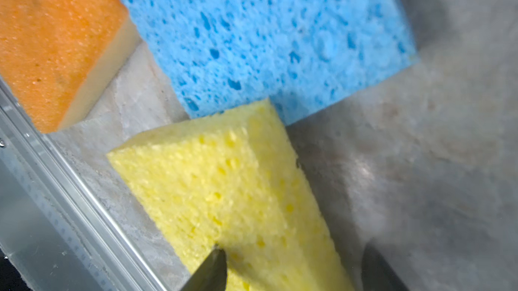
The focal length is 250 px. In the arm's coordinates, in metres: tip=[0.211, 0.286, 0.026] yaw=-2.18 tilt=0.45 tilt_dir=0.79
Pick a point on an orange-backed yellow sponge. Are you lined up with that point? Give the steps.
Orange-backed yellow sponge: at (53, 30)
Going straight down, the gripper lands at: (290, 264)
Gap right in the picture ≈ -0.100 m
Gap up in the picture ≈ 0.077 m
Picture right, in the arm's axes = (cos(yaw), sin(yaw)) = (cos(-2.18), sin(-2.18)) = (-0.572, -0.820)
Picture up, in the arm's axes = (-sin(yaw), cos(yaw)) = (0.820, -0.572)
Move = gap right * picture right + gap up * picture up = -0.100 * (-0.572, -0.820) + 0.077 * (0.820, -0.572) = (0.120, 0.038) m
New position = tip + move = (0.211, 0.286) + (0.120, 0.038) = (0.331, 0.324) m
Distance to move = sqrt(0.120^2 + 0.038^2) = 0.126 m
Lined up (within 0.02 m)? 0.126 >= 0.02, so no
